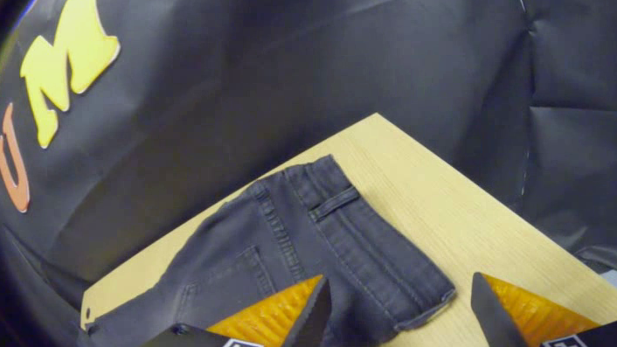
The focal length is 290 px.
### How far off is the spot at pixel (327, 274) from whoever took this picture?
0.185 m.

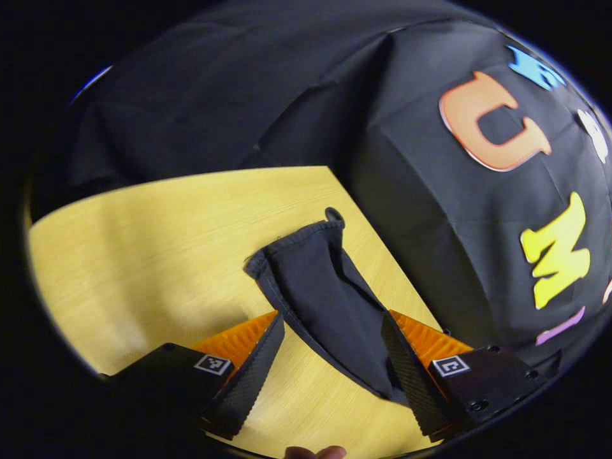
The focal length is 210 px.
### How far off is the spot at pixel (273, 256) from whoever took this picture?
0.238 m.

